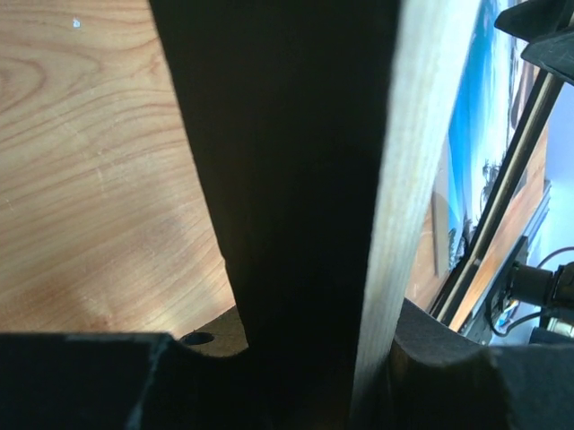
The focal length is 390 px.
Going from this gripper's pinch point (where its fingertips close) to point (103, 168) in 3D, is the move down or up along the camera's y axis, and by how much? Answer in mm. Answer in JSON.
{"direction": "up", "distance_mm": 36}

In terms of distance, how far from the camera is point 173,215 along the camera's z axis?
0.581ft

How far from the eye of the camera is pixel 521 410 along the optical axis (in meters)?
0.029

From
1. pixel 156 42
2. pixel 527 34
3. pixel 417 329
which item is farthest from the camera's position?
pixel 527 34

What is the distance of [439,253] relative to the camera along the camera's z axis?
39.0cm

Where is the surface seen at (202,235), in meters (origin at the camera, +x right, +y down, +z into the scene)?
(-0.039, 0.010, 0.189)

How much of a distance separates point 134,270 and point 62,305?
0.028 m

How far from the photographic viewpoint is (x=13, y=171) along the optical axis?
0.443 ft

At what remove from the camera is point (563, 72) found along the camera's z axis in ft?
0.863

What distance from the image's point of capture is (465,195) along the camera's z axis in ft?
1.350

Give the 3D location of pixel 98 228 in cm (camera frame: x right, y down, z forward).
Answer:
(-7.1, 0.5, 15.6)

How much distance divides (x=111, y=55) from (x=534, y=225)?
2.628 feet

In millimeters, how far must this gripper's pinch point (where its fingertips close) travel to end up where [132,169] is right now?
86

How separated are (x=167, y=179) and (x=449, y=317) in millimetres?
391

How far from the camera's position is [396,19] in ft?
0.102

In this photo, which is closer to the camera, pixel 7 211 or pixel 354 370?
pixel 354 370

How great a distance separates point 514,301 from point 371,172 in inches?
28.42

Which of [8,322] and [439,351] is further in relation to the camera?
[8,322]

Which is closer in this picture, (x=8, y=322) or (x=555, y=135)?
(x=8, y=322)

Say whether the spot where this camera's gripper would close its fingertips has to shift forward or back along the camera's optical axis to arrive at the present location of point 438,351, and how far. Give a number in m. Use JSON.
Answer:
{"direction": "back", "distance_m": 0.084}

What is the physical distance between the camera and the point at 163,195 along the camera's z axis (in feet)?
0.566

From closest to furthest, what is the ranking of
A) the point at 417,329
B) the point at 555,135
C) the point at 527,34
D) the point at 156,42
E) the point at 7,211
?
the point at 417,329 → the point at 7,211 → the point at 156,42 → the point at 527,34 → the point at 555,135

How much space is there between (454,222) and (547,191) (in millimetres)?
536

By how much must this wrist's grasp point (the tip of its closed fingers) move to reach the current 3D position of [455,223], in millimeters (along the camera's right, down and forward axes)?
(168, -10, 257)

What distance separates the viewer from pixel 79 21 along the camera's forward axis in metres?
0.140

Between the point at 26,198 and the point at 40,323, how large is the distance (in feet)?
0.150

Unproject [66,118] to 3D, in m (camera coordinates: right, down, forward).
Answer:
(-0.075, -0.033, 0.143)
